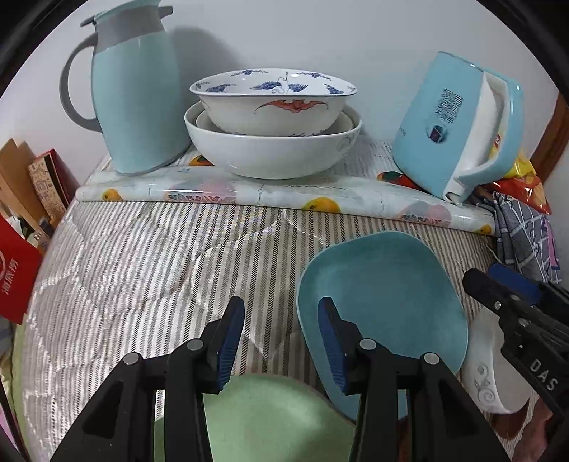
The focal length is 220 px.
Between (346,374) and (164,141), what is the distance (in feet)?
0.969

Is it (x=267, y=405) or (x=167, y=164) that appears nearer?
(x=267, y=405)

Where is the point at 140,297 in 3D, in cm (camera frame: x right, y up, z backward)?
(-12.7, -5.6, -15.7)

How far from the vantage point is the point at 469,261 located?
20.2 cm

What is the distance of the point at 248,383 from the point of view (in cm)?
10.3

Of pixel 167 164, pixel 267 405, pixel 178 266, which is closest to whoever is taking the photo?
pixel 267 405

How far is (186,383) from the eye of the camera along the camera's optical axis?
0.053 metres

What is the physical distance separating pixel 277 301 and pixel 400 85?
36.4 centimetres

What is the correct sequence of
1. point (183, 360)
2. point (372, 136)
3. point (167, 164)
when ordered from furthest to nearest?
point (372, 136) > point (167, 164) > point (183, 360)

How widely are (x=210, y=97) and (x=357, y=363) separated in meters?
0.206

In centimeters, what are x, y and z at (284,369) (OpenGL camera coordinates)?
(0.0, -9.9, -13.7)

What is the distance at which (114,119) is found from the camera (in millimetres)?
176

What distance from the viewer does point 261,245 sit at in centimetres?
19.6

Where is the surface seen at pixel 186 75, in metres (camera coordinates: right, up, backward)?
(-0.151, 0.249, -0.258)

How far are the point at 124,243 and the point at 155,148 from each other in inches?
4.96

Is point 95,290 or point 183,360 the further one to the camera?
point 95,290

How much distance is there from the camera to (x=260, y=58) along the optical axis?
249 mm

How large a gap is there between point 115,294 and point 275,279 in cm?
15.4

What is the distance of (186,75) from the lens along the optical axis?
258 millimetres

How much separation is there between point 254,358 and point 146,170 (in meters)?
0.256

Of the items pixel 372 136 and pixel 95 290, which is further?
pixel 372 136

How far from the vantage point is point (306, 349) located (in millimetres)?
146

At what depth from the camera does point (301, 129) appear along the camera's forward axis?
0.585 feet
